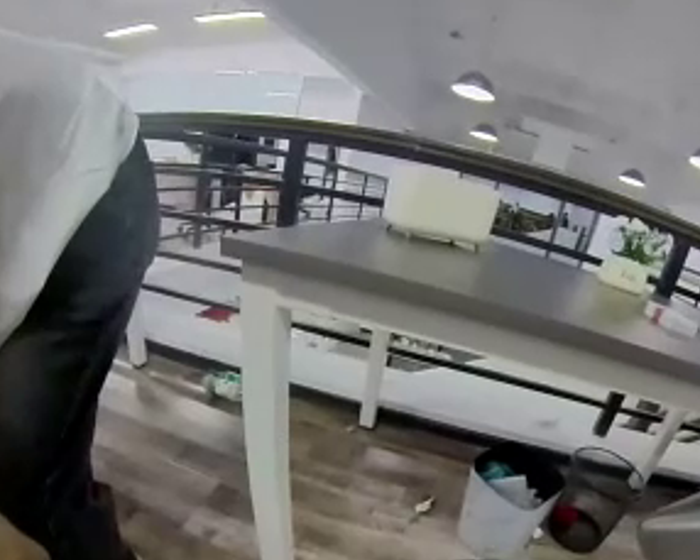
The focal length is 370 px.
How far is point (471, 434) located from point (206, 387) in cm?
99.7

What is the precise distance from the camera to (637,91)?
12.191ft

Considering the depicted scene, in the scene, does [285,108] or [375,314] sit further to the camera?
[285,108]

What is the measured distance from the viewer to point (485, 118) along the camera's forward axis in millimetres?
5651

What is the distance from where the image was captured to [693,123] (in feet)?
11.791

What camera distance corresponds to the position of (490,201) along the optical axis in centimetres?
72.4

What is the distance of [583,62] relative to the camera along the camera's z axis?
3.743m

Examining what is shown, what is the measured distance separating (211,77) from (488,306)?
19.449ft

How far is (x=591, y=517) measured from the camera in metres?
0.762

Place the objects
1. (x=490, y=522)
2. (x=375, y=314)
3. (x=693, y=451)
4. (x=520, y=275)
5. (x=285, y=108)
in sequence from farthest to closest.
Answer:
(x=285, y=108) → (x=693, y=451) → (x=490, y=522) → (x=520, y=275) → (x=375, y=314)

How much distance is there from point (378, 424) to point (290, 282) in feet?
3.222

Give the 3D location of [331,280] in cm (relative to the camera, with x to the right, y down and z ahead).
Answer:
(-2.0, 0.0, 42.1)

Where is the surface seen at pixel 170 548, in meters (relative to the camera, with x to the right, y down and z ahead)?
(-0.465, 0.584, 0.727)

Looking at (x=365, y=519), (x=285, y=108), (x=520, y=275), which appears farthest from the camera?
(x=285, y=108)

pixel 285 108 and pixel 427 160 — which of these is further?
pixel 285 108

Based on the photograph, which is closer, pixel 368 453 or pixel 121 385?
pixel 368 453

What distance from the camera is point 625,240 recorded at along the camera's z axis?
72.5 cm

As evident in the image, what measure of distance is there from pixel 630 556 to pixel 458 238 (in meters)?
1.079

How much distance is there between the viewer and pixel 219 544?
0.756 meters

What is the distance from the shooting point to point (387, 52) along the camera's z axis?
4.224m

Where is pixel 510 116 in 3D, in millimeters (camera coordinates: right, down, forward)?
(2284, -2643, 5416)

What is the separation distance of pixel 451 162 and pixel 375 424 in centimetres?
92.9

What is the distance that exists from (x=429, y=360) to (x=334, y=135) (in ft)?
2.778
